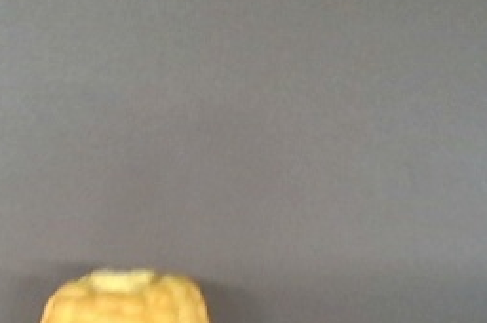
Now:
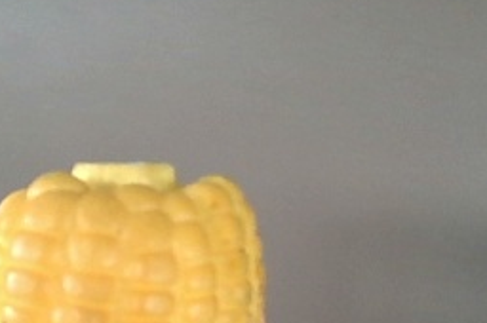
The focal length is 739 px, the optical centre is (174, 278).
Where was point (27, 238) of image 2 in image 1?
moved
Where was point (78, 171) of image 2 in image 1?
moved
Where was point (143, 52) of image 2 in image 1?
out of view
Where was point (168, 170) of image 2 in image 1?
moved
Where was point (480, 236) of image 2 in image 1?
out of view
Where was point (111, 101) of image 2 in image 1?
out of view
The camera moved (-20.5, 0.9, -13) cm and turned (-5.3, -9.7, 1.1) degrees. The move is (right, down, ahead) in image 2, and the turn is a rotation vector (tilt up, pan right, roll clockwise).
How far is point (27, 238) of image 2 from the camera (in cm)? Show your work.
In image 1: it moved, so can't triangulate
Depth by eye ≈ 10.8 cm
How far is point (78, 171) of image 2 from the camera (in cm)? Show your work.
In image 1: it moved, so can't triangulate
Depth by eye ≈ 11.9 cm
